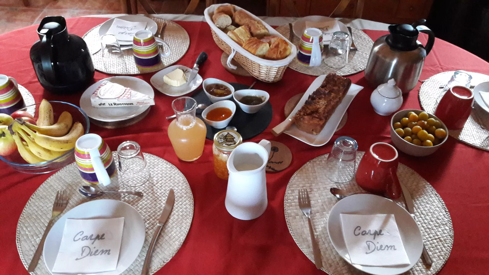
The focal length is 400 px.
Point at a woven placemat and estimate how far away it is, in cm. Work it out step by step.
Position in the image: (130, 67)
Opposite edges: (92, 57), (189, 41)
Span in pixels = sqrt((189 - 92)**2 + (57 - 41)**2) = 98 px
Physical span ~ 33.2 cm
Distance from the camera = focal length * physical span / span in pixels = 400 * 33.2 / 98 = 135.5 cm
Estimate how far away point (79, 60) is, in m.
1.10
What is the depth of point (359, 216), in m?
0.83
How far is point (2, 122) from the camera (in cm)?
95.9
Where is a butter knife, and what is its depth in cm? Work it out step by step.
Position in the image: (411, 212)
Opposite edges: (401, 183), (429, 267)
Span in pixels = sqrt((429 - 401)**2 + (267 - 183)**2) = 89 px
Physical span ~ 19.4 cm
Distance from the camera = focal length * physical span / span in pixels = 400 * 19.4 / 89 = 87.2 cm
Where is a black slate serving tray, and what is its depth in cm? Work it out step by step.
Position in the image: (239, 117)
Opposite edges: (191, 96), (269, 124)
Span in pixels = sqrt((269 - 191)**2 + (124 - 96)**2) = 83 px
Physical span ~ 22.5 cm
Distance from the camera = focal length * physical span / span in pixels = 400 * 22.5 / 83 = 108.4 cm
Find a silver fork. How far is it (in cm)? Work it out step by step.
Position in the image: (307, 212)
Opposite edges: (302, 188), (320, 268)
Span in pixels = sqrt((320 - 302)**2 + (268 - 188)**2) = 82 px
Physical span ~ 17.9 cm
Distance from the camera = focal length * physical span / span in pixels = 400 * 17.9 / 82 = 87.3 cm
